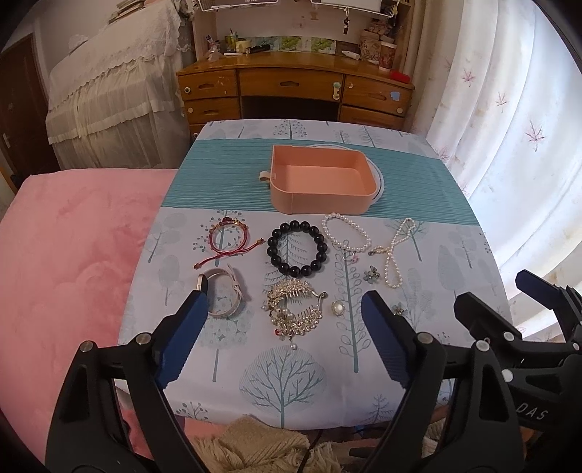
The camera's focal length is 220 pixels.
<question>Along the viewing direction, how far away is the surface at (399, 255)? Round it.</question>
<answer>32 centimetres</answer>
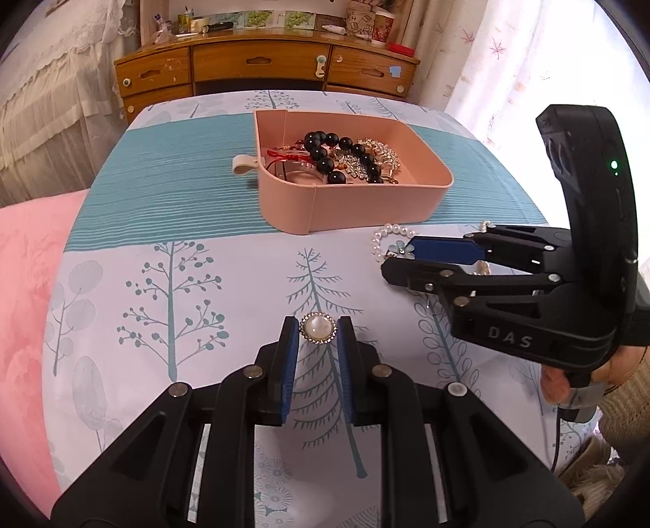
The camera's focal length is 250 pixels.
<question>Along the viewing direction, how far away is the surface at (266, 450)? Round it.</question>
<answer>11 centimetres</answer>
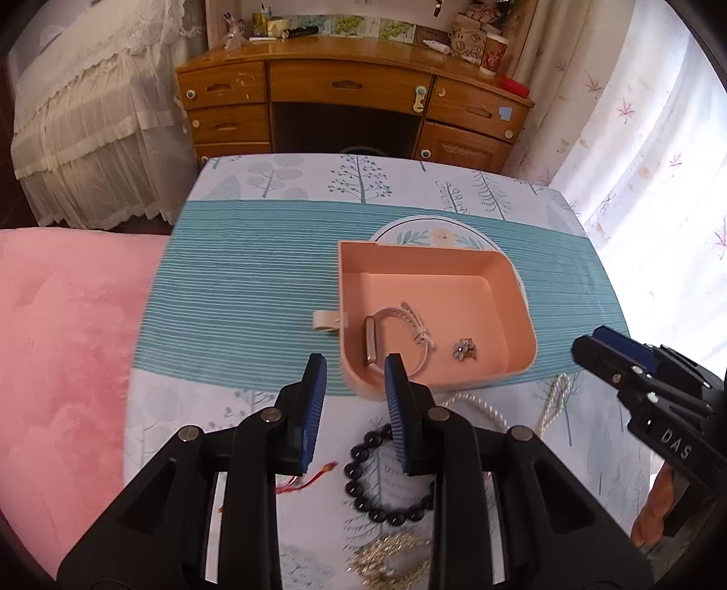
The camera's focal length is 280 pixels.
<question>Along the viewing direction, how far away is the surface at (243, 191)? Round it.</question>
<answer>34 centimetres</answer>
